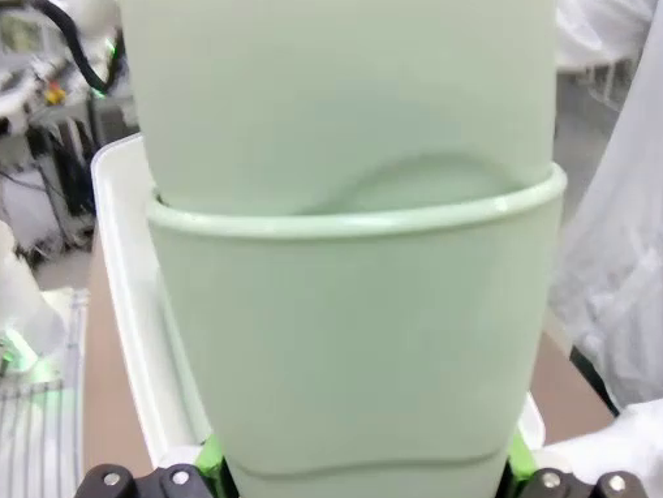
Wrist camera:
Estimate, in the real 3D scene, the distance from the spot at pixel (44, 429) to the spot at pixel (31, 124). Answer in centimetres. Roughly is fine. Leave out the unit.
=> 178
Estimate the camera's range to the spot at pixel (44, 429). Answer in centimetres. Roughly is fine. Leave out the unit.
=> 61
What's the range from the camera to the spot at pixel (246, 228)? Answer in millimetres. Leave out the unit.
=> 58
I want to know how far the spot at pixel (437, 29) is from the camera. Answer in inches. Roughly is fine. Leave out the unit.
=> 2
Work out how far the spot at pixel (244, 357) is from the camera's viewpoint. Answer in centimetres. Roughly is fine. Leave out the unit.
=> 7
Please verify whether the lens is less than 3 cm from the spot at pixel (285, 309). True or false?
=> False
